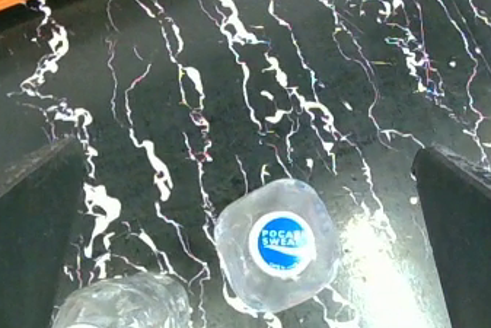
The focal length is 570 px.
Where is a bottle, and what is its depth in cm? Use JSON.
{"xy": [276, 235], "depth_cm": 26.6}
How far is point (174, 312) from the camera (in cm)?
37.1
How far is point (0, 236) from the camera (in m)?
0.108
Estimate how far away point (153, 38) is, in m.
0.505
